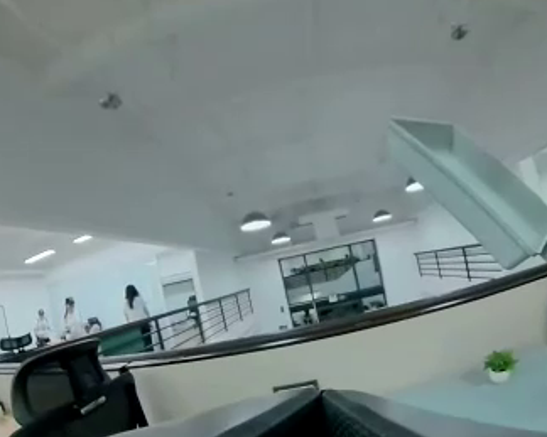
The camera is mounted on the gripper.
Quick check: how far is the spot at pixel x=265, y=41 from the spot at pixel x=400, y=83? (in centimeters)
Around 184 centimeters.
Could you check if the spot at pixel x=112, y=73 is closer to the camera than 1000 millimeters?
no
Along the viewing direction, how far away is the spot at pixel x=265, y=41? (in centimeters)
246 centimeters.
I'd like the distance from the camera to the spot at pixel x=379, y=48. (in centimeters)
256 centimeters.
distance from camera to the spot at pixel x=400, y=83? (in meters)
The camera is 3.03 meters from the spot at pixel x=400, y=83.
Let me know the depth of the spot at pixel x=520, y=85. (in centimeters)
About 256 centimeters from the camera.
